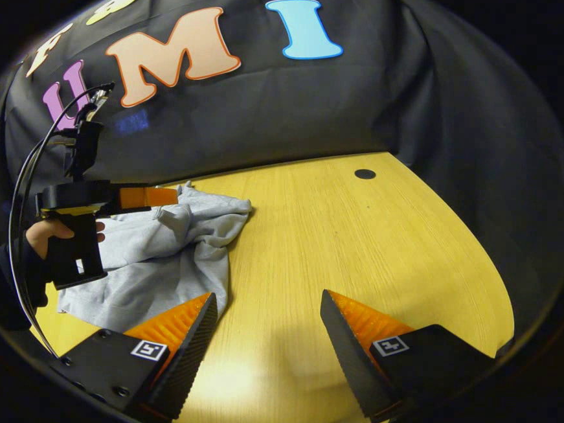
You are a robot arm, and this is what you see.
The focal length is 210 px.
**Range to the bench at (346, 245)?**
About 12.9 in.

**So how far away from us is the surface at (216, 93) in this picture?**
Approximately 18.4 in.

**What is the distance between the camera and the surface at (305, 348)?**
Approximately 7.7 in.

